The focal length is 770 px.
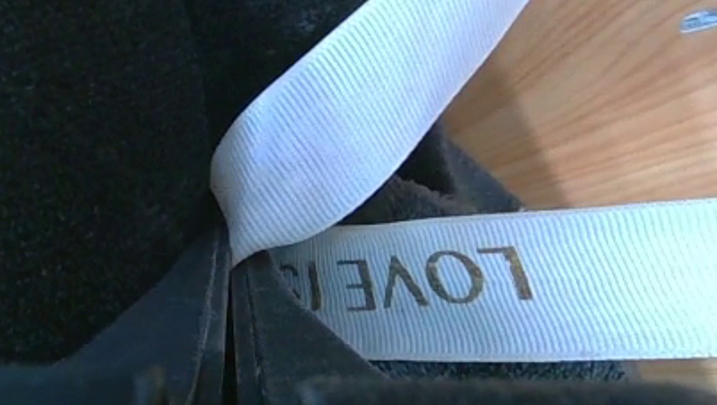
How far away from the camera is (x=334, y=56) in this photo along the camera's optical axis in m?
0.135

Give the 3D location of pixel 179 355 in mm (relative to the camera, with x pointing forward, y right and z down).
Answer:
(83, -20, 17)

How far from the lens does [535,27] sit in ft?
0.609

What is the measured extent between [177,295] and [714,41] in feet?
0.419

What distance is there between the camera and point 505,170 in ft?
0.680

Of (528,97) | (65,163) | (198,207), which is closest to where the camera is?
(65,163)

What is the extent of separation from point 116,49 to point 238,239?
0.129 feet

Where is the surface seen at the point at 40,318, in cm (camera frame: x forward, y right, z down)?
(11.0, -4.7, 1.7)

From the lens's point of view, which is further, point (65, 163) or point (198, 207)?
point (198, 207)

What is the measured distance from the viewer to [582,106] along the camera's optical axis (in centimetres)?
19.0

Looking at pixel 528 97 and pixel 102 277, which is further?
pixel 528 97

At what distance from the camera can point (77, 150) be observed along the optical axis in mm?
115

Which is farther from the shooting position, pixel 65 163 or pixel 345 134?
pixel 345 134

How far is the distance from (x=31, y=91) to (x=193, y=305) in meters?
0.042

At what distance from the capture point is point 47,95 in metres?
0.110

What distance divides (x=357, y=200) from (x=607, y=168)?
0.255 feet

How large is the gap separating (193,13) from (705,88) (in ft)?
0.360

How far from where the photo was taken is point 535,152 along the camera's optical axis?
0.660 feet

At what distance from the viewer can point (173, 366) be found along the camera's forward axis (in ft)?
0.262

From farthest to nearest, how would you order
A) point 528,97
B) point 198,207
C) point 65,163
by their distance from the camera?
point 528,97 → point 198,207 → point 65,163

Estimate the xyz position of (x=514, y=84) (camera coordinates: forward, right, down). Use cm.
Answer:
(19.5, 3.7, -2.9)

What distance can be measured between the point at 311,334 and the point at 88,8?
0.213ft

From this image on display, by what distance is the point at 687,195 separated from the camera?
0.188m
